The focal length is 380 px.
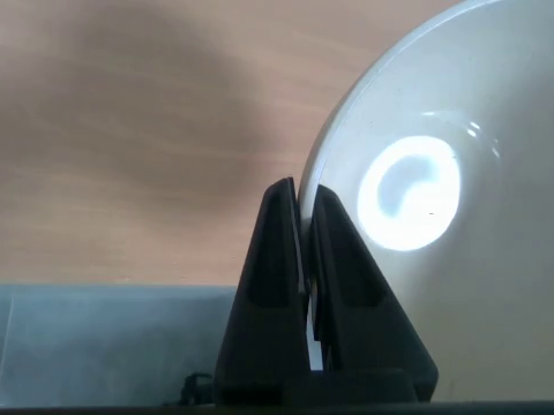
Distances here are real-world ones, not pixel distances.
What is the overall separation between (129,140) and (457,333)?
191 millimetres

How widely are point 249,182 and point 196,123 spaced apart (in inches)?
1.93

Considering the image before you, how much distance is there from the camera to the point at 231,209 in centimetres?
22.5

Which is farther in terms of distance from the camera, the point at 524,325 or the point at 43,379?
the point at 43,379

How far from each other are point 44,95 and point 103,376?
838mm

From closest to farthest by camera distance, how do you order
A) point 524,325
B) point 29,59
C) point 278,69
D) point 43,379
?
point 524,325 < point 29,59 < point 278,69 < point 43,379

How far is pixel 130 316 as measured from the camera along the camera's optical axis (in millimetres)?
907

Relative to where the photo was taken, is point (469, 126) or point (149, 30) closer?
point (469, 126)

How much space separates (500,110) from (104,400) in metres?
0.98

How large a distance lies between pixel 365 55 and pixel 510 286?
234 millimetres

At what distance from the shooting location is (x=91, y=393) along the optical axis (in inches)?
32.91

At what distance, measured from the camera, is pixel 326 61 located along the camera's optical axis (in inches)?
11.92

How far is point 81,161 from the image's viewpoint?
197 millimetres

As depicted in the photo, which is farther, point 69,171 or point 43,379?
point 43,379

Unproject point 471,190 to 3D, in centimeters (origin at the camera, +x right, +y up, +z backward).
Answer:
(8.8, 0.8, -17.2)

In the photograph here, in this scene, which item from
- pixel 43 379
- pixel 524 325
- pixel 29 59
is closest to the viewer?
pixel 524 325

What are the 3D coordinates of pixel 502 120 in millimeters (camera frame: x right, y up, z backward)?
(93, 36, -157)

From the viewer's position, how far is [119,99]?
0.22m

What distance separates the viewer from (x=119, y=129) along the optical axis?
211 mm

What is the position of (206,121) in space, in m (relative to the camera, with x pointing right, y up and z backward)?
(-0.045, 0.054, -0.237)

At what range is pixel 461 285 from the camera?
167 millimetres

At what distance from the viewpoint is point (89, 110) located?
20.8 centimetres
